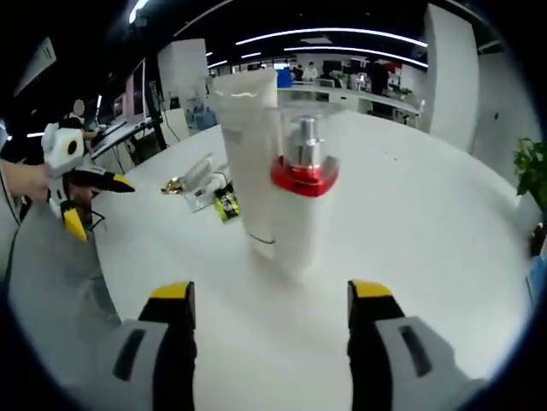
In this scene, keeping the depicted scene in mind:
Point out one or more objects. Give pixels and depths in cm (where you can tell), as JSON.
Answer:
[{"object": "pump bottle", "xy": [302, 205], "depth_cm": 10.3}, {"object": "white table", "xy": [444, 214]}, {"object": "tall white tube", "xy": [249, 158], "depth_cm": 12.7}]

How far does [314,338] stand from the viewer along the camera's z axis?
12.9 cm

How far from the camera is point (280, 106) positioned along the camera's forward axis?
3.75 inches

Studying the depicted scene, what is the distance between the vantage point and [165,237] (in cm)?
23.8

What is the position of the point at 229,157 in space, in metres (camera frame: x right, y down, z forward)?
(-0.035, -0.039, 0.141)

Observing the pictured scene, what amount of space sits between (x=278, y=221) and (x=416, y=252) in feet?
0.675

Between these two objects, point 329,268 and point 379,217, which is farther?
point 379,217

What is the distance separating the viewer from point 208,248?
0.725 feet

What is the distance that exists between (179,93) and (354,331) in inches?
190.07

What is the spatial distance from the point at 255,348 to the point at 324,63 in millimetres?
5596

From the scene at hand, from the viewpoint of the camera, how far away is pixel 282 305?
15.9 centimetres

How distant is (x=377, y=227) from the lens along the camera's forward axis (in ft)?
0.731

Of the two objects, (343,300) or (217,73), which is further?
(217,73)

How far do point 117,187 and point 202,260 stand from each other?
0.199 meters

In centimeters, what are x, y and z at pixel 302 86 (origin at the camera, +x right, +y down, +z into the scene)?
(50.7, -191.1, 244.1)

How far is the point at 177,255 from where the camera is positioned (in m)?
0.213

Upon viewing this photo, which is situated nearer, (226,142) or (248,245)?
(226,142)

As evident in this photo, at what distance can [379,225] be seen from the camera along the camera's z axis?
22.5 cm
